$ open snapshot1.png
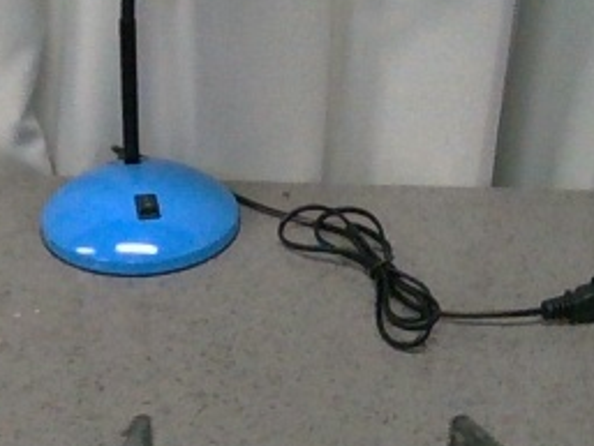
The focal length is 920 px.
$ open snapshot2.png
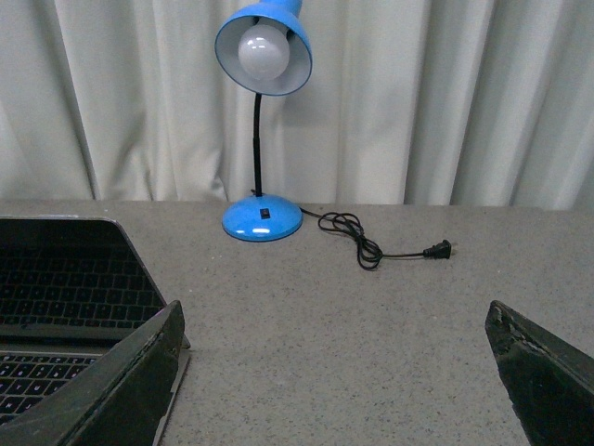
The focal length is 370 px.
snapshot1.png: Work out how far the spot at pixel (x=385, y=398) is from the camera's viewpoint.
Its depth is about 19.2 inches.
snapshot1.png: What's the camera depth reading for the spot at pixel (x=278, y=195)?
Close to 26.9 inches.
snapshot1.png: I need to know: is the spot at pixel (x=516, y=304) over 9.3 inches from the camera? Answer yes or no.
Yes
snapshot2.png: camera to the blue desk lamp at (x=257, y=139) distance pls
Its depth is about 23.6 inches.
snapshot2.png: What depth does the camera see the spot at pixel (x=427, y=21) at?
The depth is 21.6 inches.
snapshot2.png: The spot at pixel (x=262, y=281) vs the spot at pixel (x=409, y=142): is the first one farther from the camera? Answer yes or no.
No
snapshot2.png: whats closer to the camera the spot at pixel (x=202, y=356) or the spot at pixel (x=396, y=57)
The nearer one is the spot at pixel (x=202, y=356).
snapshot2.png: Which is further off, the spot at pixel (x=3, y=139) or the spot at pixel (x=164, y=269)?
It would be the spot at pixel (x=3, y=139).
